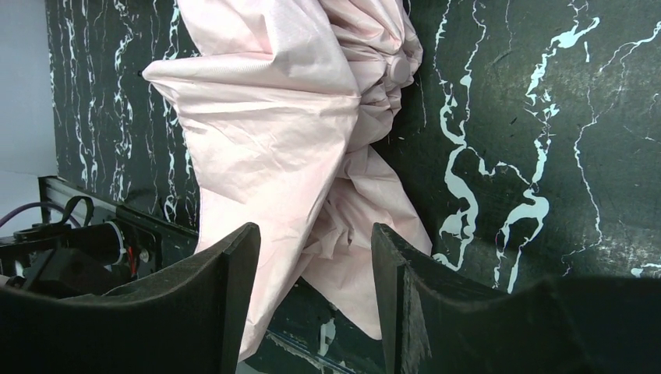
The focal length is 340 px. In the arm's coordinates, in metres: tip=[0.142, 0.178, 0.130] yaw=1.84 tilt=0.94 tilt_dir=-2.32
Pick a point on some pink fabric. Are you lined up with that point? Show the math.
Pink fabric: pixel (285, 97)
Spot straight below the gripper: (397, 203)
Error right in the picture ≈ -0.036 m
Error up in the picture ≈ 0.064 m
Picture right, in the arm's axes = (cos(yaw), sin(yaw)) = (cos(1.84), sin(1.84)) = (-0.266, 0.964)
Picture up, in the arm's axes = (-sin(yaw), cos(yaw)) = (-0.964, -0.266)
Move = error right × picture right + error up × picture up = -0.036 × (-0.266, 0.964) + 0.064 × (-0.964, -0.266) = (-0.052, -0.052) m
Target = tip + move = (0.142, 0.178) + (-0.052, -0.052) = (0.090, 0.126) m
Distance to move = √((-0.052)² + (-0.052)²) = 0.074 m
Lined up (within 0.02 m)? 0.074 ≥ 0.02, so no
